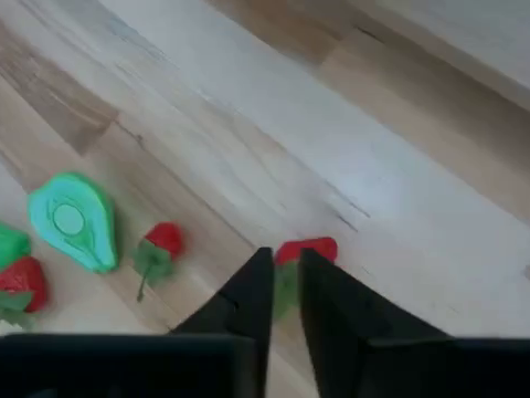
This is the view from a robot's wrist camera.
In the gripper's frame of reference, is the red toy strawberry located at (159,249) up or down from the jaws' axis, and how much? 0.037 m down
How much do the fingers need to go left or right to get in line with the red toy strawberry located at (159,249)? 0.061 m left
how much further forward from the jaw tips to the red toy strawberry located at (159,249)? 0.078 m
